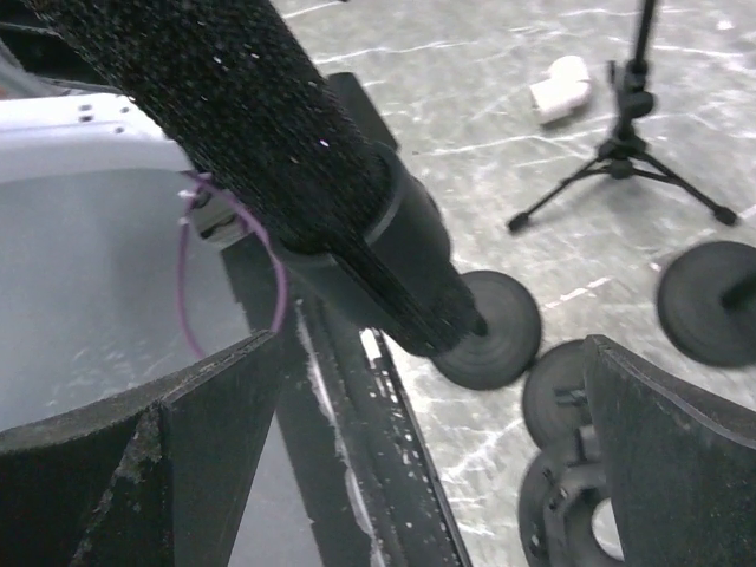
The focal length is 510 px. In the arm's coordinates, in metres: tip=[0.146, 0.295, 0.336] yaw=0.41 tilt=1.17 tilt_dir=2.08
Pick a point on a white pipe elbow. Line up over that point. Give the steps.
White pipe elbow: pixel (560, 95)
Going straight down, the gripper lands at: (524, 403)
Error right in the image ~ 0.047 m
Error up in the image ~ 0.285 m
Image right, in the arm's axes = (cos(yaw), sin(yaw)) = (cos(0.41), sin(0.41)) = (0.917, 0.399)
Image up, in the arm's axes = (-sin(yaw), cos(yaw)) = (-0.399, 0.917)
Move = error right * image right + error up * image up = 0.047 * (0.917, 0.399) + 0.285 * (-0.399, 0.917) = (-0.071, 0.280) m
New position = tip + move = (0.146, 0.295) + (-0.071, 0.280) = (0.075, 0.575) m
Distance to move = sqrt((-0.071)**2 + 0.280**2) = 0.289 m
Lined up to begin with (within 0.02 m)? 0.289 >= 0.02, so no
